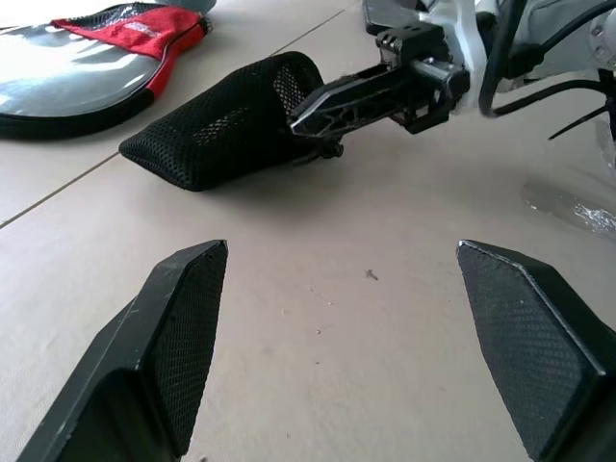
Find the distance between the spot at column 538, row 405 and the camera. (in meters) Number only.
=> 0.07
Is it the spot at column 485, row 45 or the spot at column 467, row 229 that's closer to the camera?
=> spot at column 485, row 45
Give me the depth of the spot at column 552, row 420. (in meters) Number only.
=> 0.06
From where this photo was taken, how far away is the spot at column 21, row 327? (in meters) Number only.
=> 0.18
